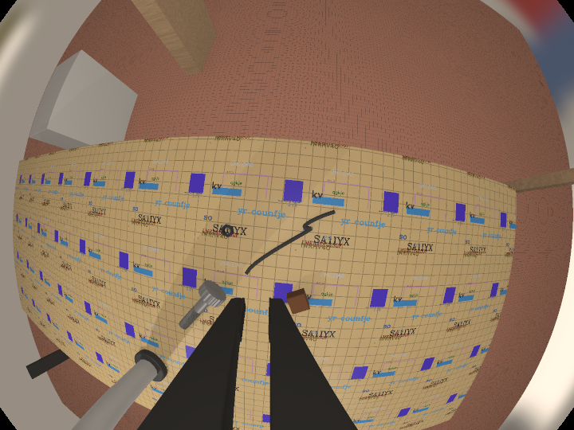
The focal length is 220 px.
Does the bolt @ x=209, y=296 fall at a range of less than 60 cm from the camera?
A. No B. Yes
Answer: B
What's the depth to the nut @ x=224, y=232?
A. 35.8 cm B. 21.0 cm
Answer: A
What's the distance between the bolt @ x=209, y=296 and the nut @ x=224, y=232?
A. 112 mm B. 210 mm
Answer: A
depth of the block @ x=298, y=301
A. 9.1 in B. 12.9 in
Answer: B
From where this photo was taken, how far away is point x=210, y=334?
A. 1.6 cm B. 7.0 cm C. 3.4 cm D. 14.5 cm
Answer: B
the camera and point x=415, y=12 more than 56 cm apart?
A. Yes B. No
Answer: A
